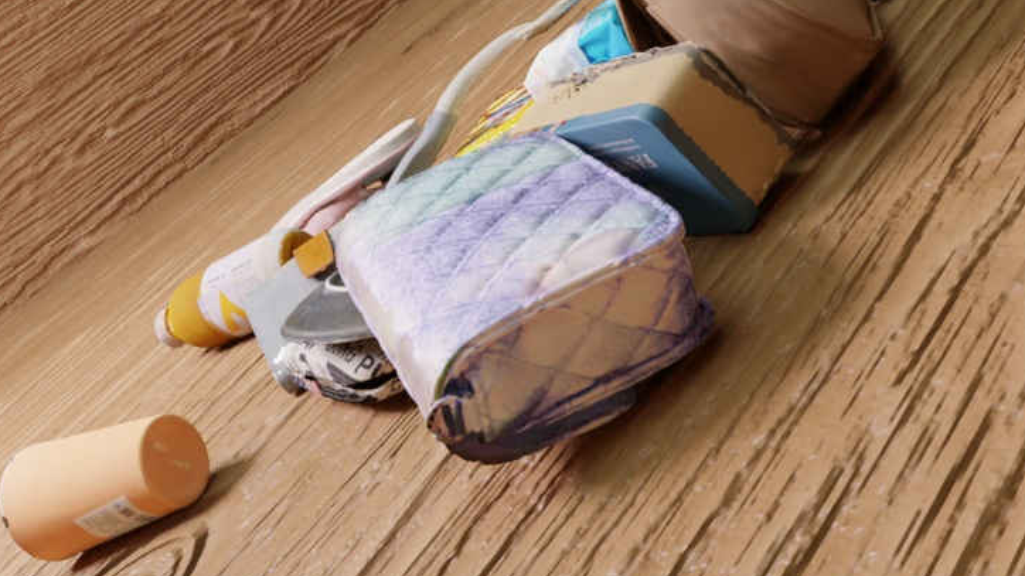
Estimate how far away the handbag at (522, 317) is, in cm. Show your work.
Edges: (388, 358), (678, 212)
True size: about 15.0 cm
Size in pixels = sqrt((678 - 388)^2 + (358 - 212)^2) = 325 px
Focal length: about 1300 px
Distance from the camera = focal length * true size / size in pixels = 1300 * 15.0 / 325 = 60.0 cm
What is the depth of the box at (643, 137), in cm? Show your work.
Edges: (537, 94), (757, 218)
True size: about 13.3 cm
Size in pixels = sqrt((757 - 537)^2 + (218 - 94)^2) = 253 px
Distance from the camera = focal length * true size / size in pixels = 1300 * 13.3 / 253 = 68.3 cm
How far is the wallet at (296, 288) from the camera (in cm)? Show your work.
Edges: (377, 181), (297, 394)
True size: about 15.7 cm
Size in pixels = sqrt((377 - 297)^2 + (394 - 181)^2) = 228 px
Distance from the camera = focal length * true size / size in pixels = 1300 * 15.7 / 228 = 89.5 cm
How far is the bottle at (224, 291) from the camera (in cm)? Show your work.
Edges: (154, 326), (309, 237)
True size: about 15.2 cm
Size in pixels = sqrt((309 - 154)^2 + (326 - 237)^2) = 179 px
Distance from the camera = focal length * true size / size in pixels = 1300 * 15.2 / 179 = 110.4 cm
